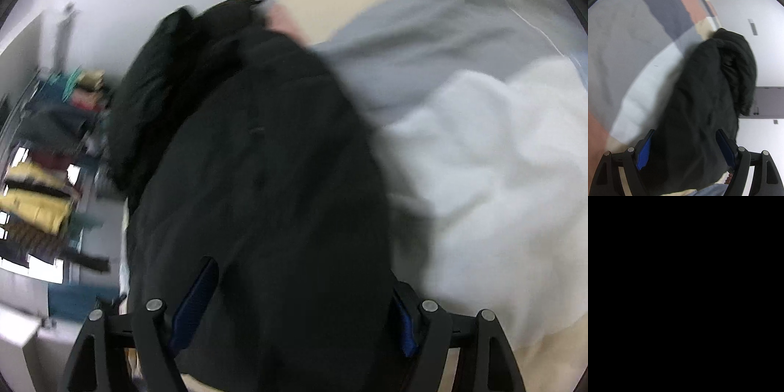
Query: How far is point <660, 71> from me, looking through this camera (cm)? A rough figure will do. Digits only.
Result: 14
Query: So how far away from us is point <654, 72> in this picture (cm)? A rough figure will do. Digits only.
Result: 13
Query: i need the depth for point <754, 128>
Report lengths in cm. A rough figure will do. Digits only.
Result: 122
Query: Which of point <746, 70> and the large black hooded padded coat near <703, 98> is at the greater distance from the camera?
Result: point <746, 70>
Query: Checking: how far is point <754, 128> from the large black hooded padded coat near <703, 98> (cm)? A rough figure will do. Digits only.
Result: 166
Query: Point <675, 140>: more than 4 centimetres from the lens or not?
Result: Yes
Query: how far between point <654, 72> and point <702, 61>
Report lengths in cm. A rough figure will do. Digits only.
Result: 8
Query: Camera distance of point <683, 162> (cm)? A rough figure will do. Digits only.
Result: 8
